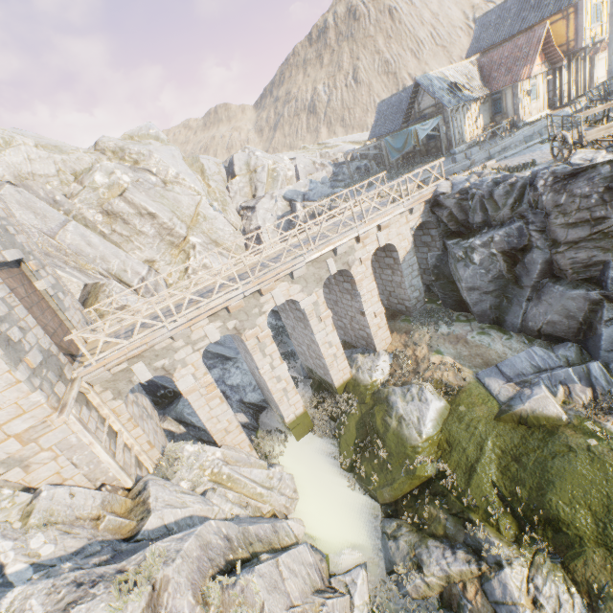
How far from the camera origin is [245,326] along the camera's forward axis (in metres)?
12.7

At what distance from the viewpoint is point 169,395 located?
1633cm

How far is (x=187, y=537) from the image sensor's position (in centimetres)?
673

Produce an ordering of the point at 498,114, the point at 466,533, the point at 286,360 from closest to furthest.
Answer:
1. the point at 466,533
2. the point at 286,360
3. the point at 498,114

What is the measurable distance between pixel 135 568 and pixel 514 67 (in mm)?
35810

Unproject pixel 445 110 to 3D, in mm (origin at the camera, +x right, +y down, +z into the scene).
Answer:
(10891, -15308, 23953)

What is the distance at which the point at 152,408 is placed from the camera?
1473 centimetres

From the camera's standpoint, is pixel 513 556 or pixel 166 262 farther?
pixel 166 262

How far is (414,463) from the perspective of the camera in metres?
10.9

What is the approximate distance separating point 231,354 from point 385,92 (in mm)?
84384

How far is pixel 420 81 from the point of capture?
24.6 meters

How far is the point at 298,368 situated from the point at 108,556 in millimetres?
14647

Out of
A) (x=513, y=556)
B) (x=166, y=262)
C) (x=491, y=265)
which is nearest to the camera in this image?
(x=513, y=556)

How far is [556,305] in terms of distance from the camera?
40.4 ft

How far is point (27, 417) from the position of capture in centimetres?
769

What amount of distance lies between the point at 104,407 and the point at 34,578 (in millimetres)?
6127

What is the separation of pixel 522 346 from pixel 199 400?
46.2ft

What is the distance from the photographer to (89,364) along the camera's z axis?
34.3ft

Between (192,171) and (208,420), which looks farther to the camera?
(192,171)

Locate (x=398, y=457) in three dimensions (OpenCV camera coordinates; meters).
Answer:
(3.50, 5.71, 11.60)

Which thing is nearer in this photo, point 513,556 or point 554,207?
point 513,556

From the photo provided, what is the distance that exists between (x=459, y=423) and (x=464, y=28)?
10257cm

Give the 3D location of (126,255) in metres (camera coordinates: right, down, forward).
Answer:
(-12.74, -3.64, 21.75)
